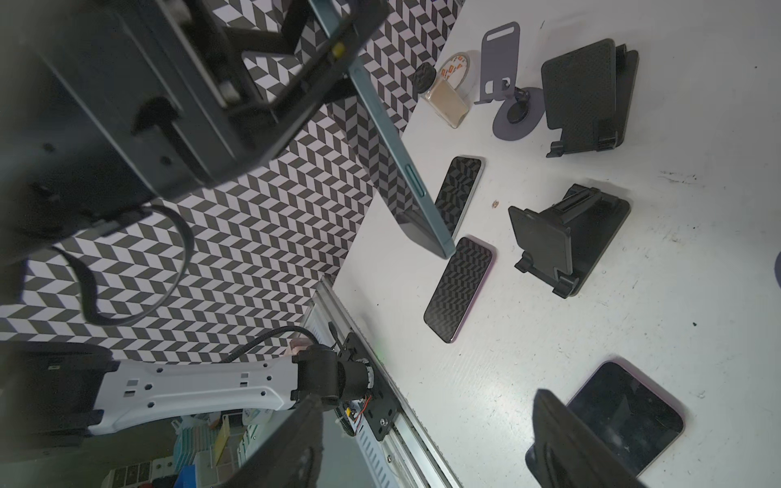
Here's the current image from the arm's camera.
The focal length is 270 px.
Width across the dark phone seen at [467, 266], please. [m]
0.062 meters
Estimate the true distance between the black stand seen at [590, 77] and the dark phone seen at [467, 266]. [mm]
249 millimeters
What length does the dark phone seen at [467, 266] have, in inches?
5.6 inches
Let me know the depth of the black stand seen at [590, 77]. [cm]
26.9 centimeters
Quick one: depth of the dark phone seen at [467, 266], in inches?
16.3 inches
